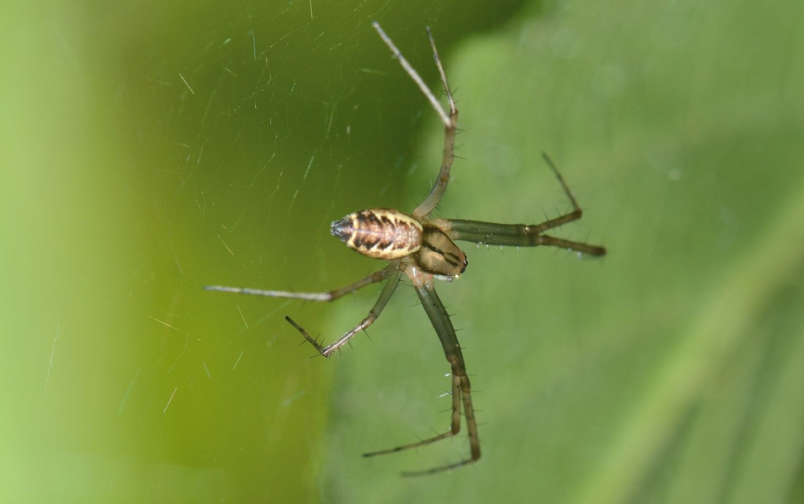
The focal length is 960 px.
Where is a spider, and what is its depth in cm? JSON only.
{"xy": [426, 259], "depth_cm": 4.4}
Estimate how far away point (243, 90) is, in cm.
3.8
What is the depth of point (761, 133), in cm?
4.1
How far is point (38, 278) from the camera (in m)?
0.035
